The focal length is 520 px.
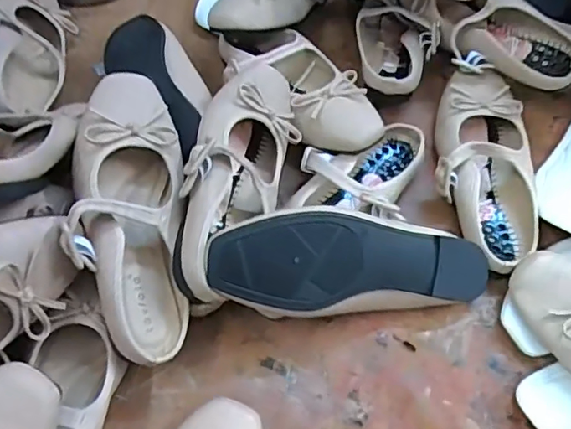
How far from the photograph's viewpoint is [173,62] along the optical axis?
54.2cm

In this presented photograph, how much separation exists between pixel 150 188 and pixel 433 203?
27.7 centimetres

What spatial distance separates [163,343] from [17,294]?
11.2 cm

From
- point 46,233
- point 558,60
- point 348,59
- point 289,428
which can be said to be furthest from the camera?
point 348,59

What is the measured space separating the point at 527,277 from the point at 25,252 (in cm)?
39.9

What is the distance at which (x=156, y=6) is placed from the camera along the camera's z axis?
0.670 m

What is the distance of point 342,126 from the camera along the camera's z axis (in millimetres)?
508

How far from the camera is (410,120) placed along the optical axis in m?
0.590

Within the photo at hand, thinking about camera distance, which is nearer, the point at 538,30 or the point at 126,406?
the point at 126,406

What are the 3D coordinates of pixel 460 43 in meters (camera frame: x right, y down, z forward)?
(0.195, -0.189, 0.582)

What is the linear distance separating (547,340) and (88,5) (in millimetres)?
648

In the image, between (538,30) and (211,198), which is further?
(538,30)

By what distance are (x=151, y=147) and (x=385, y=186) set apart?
0.214 metres

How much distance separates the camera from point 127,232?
444 mm

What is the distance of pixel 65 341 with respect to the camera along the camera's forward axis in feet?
1.409

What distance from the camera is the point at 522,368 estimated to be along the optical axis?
17.46 inches

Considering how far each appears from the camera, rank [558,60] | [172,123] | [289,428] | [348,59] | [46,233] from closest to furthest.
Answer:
[46,233] < [289,428] < [172,123] < [558,60] < [348,59]

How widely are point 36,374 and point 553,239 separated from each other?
46.1cm

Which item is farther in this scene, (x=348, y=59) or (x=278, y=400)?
(x=348, y=59)

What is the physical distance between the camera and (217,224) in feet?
1.488

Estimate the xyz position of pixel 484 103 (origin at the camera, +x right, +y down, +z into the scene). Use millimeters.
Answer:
(210, -117, 553)

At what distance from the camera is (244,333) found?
0.452 m

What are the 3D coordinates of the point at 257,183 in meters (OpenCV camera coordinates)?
(-0.024, -0.026, 0.449)
